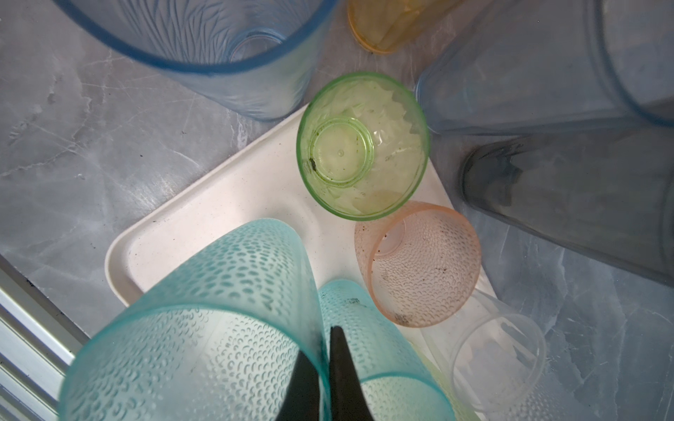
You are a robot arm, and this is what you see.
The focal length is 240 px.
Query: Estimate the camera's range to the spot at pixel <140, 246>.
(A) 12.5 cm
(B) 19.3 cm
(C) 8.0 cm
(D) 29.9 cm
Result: (B) 19.3 cm
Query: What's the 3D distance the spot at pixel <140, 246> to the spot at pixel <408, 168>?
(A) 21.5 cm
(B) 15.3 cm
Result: (A) 21.5 cm
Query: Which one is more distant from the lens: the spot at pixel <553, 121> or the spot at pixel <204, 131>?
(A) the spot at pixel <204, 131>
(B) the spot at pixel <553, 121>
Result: (A) the spot at pixel <204, 131>
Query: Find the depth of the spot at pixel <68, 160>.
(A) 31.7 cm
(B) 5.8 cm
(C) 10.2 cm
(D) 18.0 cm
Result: (D) 18.0 cm
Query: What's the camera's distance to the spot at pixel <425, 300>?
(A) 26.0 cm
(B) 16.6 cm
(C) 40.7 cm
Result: (B) 16.6 cm
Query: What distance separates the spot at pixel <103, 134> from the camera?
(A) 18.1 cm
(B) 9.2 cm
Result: (A) 18.1 cm
